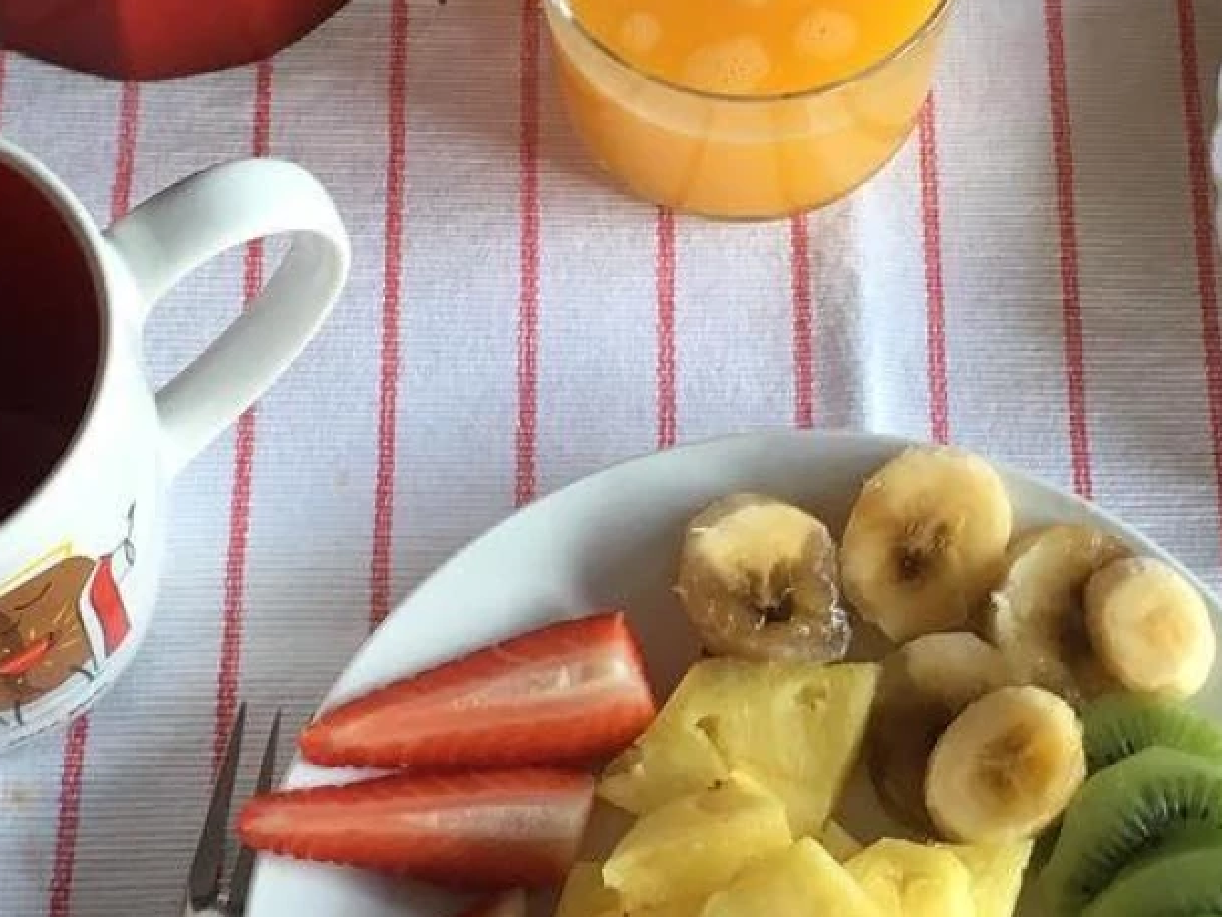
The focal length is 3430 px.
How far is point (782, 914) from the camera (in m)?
0.519
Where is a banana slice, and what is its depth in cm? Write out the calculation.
Position in the image: (925, 541)
Opposite edges: (882, 630), (967, 453)
Apparent size = sqrt((967 - 882)**2 + (630 - 453)**2) = 196 px
Real size ~ 3.2 cm
Depth = focal length * real size / apparent size = 3430 * 3.2 / 196 = 56.0 cm
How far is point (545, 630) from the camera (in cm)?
55.7
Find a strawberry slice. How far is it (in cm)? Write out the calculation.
Position in the image: (499, 706)
Opposite edges: (304, 746), (646, 678)
Apparent size = sqrt((646 - 304)**2 + (746 - 678)**2) = 349 px
Real size ~ 5.6 cm
Depth = focal length * real size / apparent size = 3430 * 5.6 / 349 = 55.0 cm
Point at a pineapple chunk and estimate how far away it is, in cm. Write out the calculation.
Position in the image: (752, 736)
Opposite edges: (605, 772), (872, 706)
Apparent size = sqrt((872 - 605)**2 + (772 - 706)**2) = 275 px
Real size ~ 4.4 cm
Depth = focal length * real size / apparent size = 3430 * 4.4 / 275 = 54.9 cm
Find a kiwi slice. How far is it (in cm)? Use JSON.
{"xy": [1221, 894], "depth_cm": 53.3}
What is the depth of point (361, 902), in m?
0.546
